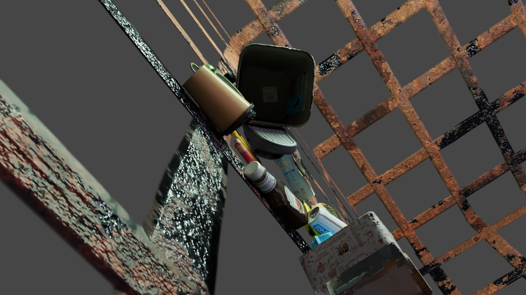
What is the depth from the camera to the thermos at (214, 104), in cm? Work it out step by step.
Edge pixels: (190, 64), (247, 121)
Real size parallel to the image plane: about 16.1 cm
Apparent size = sqrt((247 - 190)^2 + (121 - 64)^2) = 81 px
Focal length: about 430 px
Depth = focal length * real size / apparent size = 430 * 16.1 / 81 = 85.5 cm
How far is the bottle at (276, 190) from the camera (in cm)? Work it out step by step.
Edge pixels: (249, 163), (305, 225)
Real size parallel to the image plane: about 17.8 cm
Apparent size = sqrt((305 - 249)^2 + (225 - 163)^2) = 84 px
Depth = focal length * real size / apparent size = 430 * 17.8 / 84 = 91.1 cm
